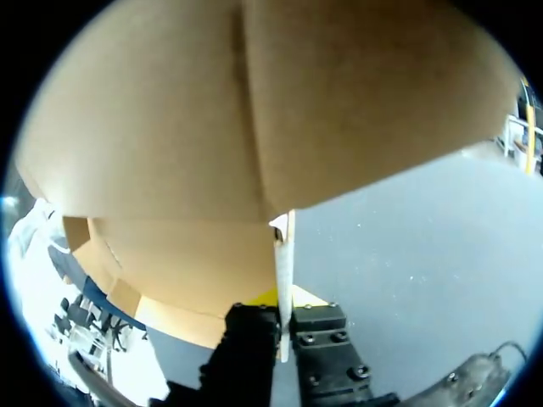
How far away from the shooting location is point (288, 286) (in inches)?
2.96

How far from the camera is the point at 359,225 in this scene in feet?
0.850

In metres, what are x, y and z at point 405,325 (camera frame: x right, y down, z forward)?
(0.124, 0.111, 0.126)

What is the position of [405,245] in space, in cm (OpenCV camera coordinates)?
(16.1, 3.7, 19.4)

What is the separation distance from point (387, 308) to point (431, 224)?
0.462 ft

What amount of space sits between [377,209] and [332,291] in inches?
6.17

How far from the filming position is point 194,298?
0.138 metres

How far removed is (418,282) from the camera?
0.493 feet

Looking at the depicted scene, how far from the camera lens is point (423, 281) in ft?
0.484

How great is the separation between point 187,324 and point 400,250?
0.269 meters

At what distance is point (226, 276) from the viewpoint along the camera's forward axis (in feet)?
0.378

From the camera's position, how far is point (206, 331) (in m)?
0.139

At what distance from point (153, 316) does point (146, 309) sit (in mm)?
15

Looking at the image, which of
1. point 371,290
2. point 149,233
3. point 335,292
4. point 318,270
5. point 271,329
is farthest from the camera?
point 318,270

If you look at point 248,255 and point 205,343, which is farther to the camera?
point 205,343

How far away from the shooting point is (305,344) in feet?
0.193

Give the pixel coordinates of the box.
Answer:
(254,128)
